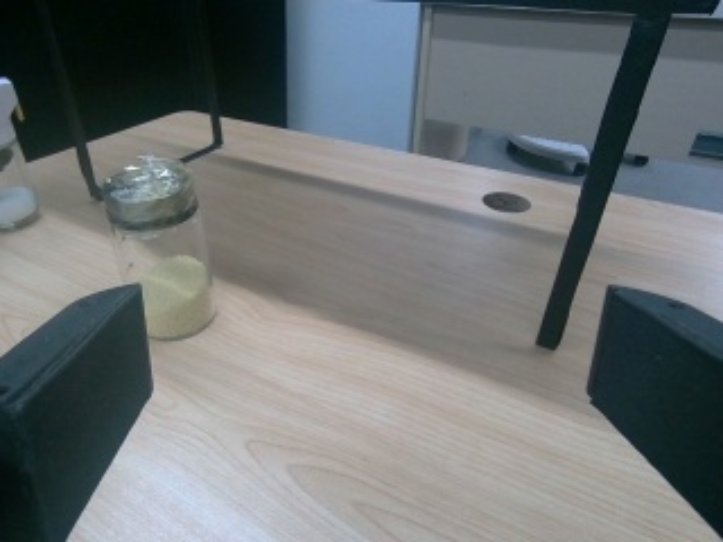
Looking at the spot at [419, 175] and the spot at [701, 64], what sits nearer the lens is the spot at [419, 175].
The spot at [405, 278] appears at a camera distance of 46.8 centimetres.
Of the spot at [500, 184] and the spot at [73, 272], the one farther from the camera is the spot at [500, 184].
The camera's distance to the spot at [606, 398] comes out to 9.5 centimetres.
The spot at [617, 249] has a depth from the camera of 53.0 centimetres.
